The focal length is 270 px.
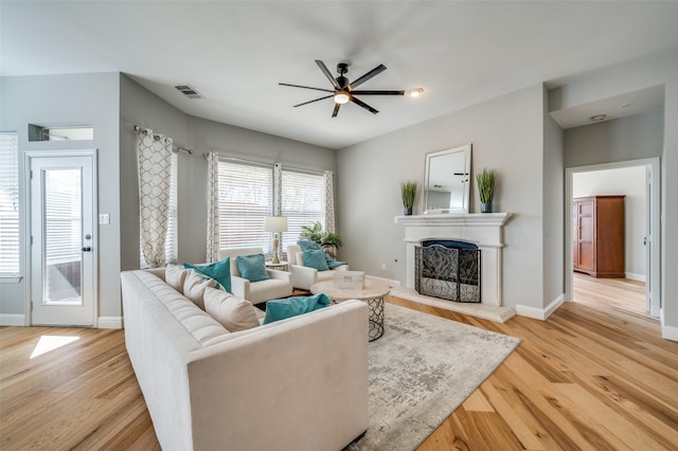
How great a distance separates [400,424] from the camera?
1.63 meters

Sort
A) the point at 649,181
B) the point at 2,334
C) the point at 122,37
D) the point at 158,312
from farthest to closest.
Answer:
the point at 649,181
the point at 2,334
the point at 122,37
the point at 158,312

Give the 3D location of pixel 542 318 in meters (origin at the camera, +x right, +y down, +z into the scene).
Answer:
(2.54, 1.15, 3.33)

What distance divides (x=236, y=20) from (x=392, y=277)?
14.5 ft

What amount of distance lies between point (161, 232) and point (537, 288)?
4892 millimetres

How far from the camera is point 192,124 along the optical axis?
431 cm

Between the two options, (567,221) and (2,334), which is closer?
(2,334)

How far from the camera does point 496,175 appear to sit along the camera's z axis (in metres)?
3.71

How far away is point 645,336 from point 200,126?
6.40 m

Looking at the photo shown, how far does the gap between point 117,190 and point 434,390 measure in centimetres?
381

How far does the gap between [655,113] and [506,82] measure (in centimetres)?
198

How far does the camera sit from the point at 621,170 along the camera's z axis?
5.69 metres

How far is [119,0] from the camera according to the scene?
2.05m

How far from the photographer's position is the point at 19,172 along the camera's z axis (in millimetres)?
3127

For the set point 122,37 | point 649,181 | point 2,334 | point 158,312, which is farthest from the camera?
point 649,181

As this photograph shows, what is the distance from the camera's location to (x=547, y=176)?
3439 millimetres

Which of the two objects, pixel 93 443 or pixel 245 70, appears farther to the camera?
pixel 245 70

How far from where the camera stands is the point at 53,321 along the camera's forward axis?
3143 mm

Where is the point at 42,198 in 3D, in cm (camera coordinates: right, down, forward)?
(-347, -32, 314)

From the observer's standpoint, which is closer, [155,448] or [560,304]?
[155,448]

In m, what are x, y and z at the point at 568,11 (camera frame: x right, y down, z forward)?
(1.86, -1.74, 2.17)

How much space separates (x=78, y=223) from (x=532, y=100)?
5717 millimetres

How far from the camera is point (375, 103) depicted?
12.6 feet
